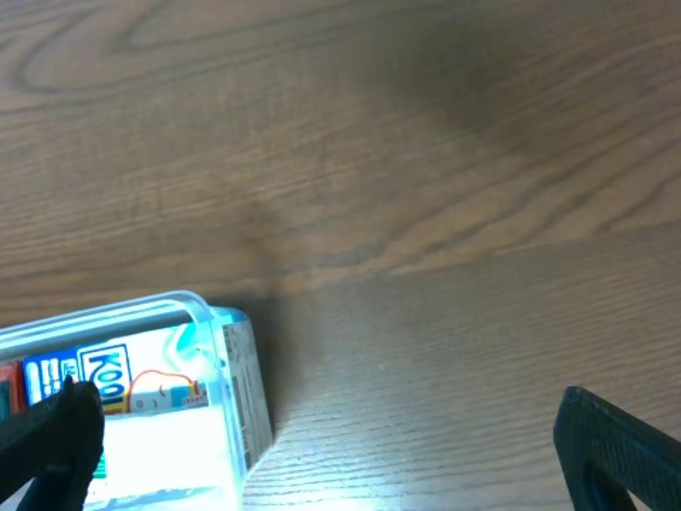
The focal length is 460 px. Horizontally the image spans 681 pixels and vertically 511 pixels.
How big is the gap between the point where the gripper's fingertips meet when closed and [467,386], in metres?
0.25

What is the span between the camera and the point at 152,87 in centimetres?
38.7

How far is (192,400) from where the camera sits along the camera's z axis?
1.041 feet

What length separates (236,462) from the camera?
0.28 meters

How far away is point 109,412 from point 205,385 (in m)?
0.08

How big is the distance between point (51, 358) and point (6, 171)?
189 millimetres

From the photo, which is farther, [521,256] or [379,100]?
[379,100]

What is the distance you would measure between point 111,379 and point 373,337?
0.19m

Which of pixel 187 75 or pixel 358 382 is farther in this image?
pixel 187 75

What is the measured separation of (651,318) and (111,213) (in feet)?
1.34

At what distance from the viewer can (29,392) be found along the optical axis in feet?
1.11

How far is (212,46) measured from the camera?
0.38 m

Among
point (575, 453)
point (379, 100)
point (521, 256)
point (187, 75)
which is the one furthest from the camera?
point (187, 75)

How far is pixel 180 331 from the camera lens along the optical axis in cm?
32.3

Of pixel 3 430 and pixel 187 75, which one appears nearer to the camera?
pixel 3 430

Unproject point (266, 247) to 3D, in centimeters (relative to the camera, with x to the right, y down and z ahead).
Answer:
(-5.7, -0.6, 35.3)

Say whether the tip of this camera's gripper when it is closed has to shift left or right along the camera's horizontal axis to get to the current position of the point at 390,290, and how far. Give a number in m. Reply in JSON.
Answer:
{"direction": "right", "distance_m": 0.039}

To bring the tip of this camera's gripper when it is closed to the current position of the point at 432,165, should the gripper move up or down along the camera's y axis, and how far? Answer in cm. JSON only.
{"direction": "up", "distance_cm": 10.0}

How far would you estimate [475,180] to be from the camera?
33.1cm

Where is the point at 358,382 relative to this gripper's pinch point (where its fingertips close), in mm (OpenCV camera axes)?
(15, 57, 236)

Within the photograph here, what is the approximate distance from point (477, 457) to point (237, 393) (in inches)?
6.56

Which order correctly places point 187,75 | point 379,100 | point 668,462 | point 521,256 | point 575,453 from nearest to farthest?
point 668,462, point 575,453, point 521,256, point 379,100, point 187,75

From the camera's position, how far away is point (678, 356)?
29.8cm

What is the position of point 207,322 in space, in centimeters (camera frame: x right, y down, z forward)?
(-8.5, 4.3, 29.4)

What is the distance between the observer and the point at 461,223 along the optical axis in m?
0.33

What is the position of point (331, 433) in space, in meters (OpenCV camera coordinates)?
(-0.007, 0.128, 0.331)

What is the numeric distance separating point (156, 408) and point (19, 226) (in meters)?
0.22
